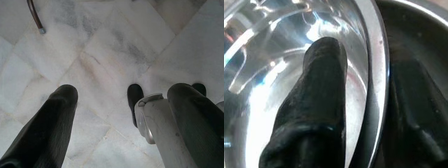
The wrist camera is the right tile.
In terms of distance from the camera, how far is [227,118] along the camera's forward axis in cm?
16.5

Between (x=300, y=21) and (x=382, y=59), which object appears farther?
(x=300, y=21)

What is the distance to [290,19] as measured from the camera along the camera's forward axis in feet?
0.481

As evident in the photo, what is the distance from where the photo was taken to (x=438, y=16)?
4.98 inches

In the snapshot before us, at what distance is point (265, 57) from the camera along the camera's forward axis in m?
0.162

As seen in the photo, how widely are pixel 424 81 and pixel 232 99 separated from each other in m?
0.138

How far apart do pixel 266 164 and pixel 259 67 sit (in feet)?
0.365

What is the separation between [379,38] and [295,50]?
8.8 cm

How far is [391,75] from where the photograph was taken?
68mm

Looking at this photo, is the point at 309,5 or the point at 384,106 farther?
the point at 309,5

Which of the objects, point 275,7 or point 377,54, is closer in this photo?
point 377,54

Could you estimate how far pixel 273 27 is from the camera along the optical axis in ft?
0.503

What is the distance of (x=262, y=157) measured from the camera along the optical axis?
6.3 centimetres

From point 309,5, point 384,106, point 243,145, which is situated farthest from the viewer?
point 243,145

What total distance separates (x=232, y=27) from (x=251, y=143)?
2.86 inches

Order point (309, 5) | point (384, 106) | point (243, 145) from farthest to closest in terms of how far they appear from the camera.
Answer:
point (243, 145), point (309, 5), point (384, 106)

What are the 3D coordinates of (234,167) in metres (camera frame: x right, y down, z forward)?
(-0.061, 0.050, 0.153)

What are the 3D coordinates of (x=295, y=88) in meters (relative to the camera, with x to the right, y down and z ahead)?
(-0.011, 0.001, 0.068)

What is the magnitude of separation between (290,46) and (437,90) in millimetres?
109

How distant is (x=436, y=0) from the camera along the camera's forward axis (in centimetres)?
15.0

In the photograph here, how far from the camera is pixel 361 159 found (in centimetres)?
6.3

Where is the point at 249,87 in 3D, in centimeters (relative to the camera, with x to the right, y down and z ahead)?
(-5.7, 0.2, 16.7)

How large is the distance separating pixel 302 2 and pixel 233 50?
0.060m
